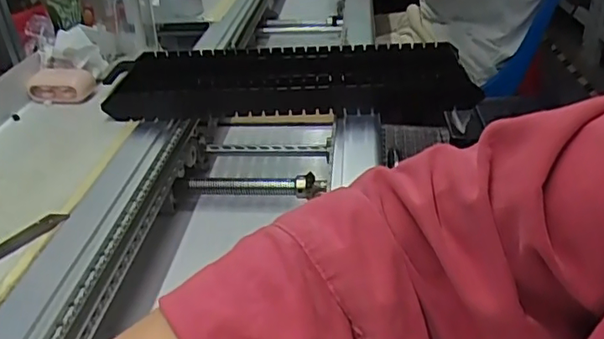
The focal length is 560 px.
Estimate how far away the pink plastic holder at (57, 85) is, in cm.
66.6
